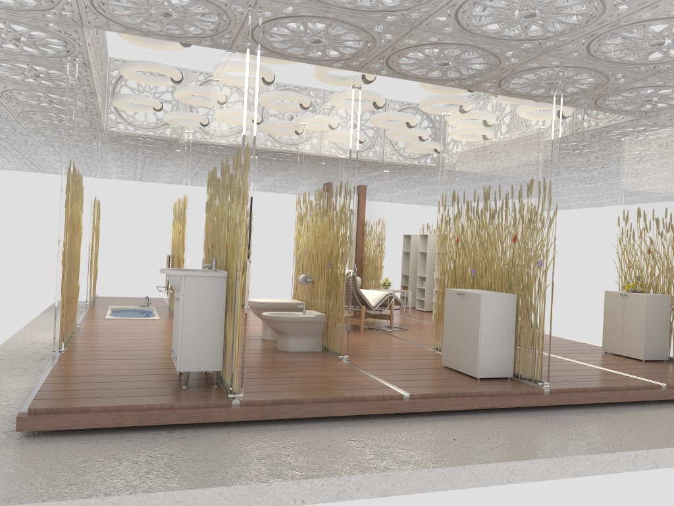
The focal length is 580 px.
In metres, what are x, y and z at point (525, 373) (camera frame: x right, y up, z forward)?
(1.58, -1.00, 4.88)

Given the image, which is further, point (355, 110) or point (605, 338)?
point (605, 338)

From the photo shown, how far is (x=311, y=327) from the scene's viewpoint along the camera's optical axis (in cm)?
591

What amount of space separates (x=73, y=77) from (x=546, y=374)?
5.02 meters

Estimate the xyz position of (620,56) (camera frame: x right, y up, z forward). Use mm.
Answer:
(2408, 1670, 4961)

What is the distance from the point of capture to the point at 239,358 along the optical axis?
3.95 m

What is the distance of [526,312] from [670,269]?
265 cm

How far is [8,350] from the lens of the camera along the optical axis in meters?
6.04

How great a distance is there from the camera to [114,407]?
141 inches

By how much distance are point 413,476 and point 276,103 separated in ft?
20.2

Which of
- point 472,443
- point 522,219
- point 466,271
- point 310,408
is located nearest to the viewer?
point 472,443

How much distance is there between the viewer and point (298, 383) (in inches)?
175

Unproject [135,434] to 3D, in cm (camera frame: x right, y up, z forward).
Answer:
(-123, -111, 357)

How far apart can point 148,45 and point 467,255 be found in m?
3.85

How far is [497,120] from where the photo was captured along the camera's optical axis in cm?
543

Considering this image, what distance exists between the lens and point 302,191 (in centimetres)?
695

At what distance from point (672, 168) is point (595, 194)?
27.0 ft

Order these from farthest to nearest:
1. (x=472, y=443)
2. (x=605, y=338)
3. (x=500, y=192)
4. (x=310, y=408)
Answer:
(x=605, y=338), (x=500, y=192), (x=310, y=408), (x=472, y=443)

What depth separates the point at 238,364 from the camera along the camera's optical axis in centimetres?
391

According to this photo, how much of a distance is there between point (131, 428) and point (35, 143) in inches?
353

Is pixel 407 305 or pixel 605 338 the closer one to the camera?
pixel 605 338

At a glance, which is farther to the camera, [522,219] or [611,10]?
[522,219]

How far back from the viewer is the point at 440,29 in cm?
457
